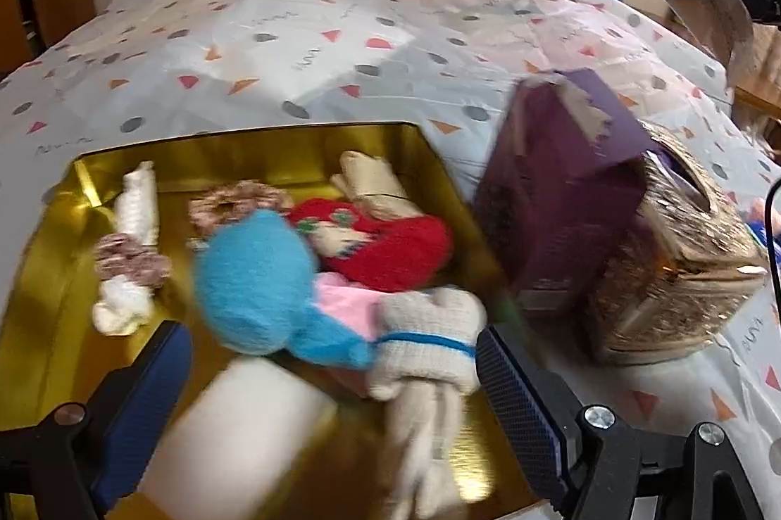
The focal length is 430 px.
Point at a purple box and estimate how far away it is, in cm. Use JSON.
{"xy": [560, 190], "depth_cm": 19.4}
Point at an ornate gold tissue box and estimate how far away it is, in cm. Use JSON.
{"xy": [689, 263], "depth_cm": 17.5}
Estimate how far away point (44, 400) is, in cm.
20.3
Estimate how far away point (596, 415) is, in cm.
6.8
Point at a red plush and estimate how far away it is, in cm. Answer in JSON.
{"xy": [400, 254], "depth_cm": 23.6}
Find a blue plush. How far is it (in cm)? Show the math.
Position in the image: (255, 269)
Endpoints: (221, 229), (306, 361)
Apparent size = √((306 - 221)² + (361 - 229)²) = 157 px
Actual size ≈ 7.7 cm
Distance = focal length × actual size / apparent size = 430 × 7.7 / 157 = 21.1 cm
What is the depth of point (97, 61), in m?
0.545
